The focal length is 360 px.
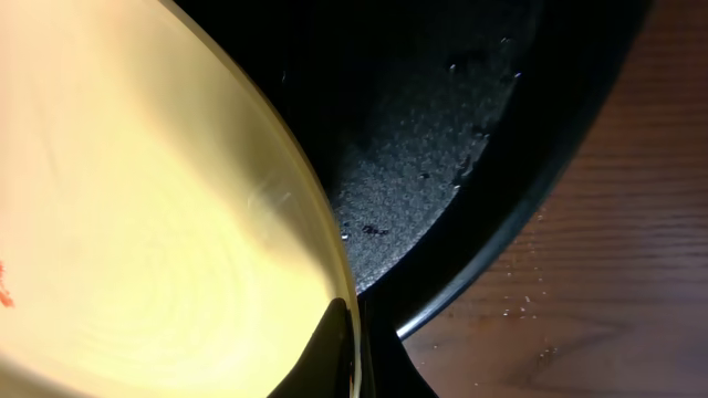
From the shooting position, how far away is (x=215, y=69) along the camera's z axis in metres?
0.102

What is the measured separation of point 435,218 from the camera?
0.135m

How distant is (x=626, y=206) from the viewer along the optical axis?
13.8cm

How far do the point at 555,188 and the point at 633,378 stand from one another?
0.138m

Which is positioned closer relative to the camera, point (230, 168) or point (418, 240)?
point (230, 168)

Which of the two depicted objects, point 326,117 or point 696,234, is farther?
point 696,234

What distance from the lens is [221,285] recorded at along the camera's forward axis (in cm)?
12.5

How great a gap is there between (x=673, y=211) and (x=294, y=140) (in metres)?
0.149

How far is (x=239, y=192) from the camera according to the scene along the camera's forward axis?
110 mm

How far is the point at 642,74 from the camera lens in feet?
0.375

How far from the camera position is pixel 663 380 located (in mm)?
193

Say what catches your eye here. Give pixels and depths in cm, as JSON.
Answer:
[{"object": "wet tray", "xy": [444, 144], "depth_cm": 12.1}]

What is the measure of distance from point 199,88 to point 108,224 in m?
0.062

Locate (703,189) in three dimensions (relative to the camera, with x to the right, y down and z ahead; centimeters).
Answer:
(13.4, -0.3, 13.6)

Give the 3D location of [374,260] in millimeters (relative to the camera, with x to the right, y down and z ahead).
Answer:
(9, 25, 144)

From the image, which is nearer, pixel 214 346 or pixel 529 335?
pixel 214 346

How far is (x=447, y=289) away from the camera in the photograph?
0.133 m

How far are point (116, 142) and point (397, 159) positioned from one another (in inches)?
3.58
